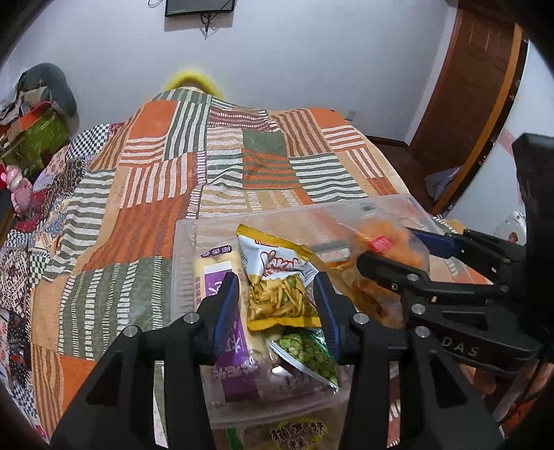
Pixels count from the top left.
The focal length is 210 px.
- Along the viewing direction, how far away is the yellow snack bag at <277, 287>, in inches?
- 5.5 in
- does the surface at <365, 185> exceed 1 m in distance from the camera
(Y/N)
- N
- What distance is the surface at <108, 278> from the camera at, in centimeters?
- 18.8 cm
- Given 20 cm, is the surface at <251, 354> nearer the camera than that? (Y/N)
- Y
